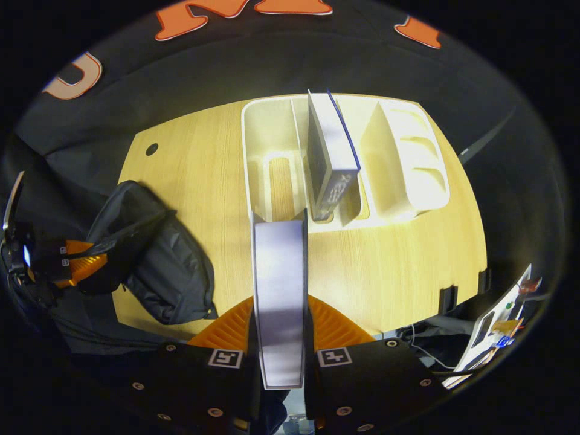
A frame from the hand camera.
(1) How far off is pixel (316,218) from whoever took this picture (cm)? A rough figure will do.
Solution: I'd say 37 cm.
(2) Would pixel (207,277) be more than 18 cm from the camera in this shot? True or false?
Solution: True.
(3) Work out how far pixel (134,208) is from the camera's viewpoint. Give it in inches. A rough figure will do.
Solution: 15 in or so.
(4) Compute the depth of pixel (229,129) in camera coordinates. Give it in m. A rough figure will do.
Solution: Roughly 0.49 m from the viewpoint.
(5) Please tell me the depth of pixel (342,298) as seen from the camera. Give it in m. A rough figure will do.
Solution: About 0.37 m from the camera.
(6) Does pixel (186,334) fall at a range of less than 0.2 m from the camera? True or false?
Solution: False.
